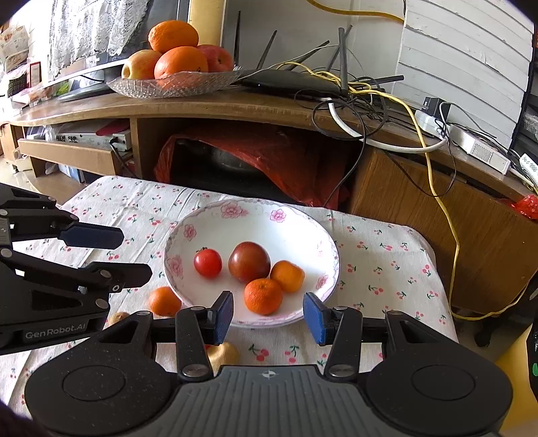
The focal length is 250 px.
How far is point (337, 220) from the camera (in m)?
0.34
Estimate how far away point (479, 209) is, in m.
0.28
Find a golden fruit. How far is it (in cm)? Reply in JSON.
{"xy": [224, 356], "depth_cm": 17.3}
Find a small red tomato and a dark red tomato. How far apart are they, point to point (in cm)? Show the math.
Small red tomato: at (207, 263), depth ≈ 23.7 cm
Dark red tomato: at (249, 261), depth ≈ 22.8 cm
Gap in the image plane ≈ 4.1 cm
Depth gap = 23.7 - 22.8 = 0.9 cm
Distance = √(gap in the image plane² + depth gap²) = √(4.1² + 0.9²) = 4.2 cm
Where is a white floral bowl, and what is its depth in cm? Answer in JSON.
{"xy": [256, 219], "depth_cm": 31.4}
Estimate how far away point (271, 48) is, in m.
0.53
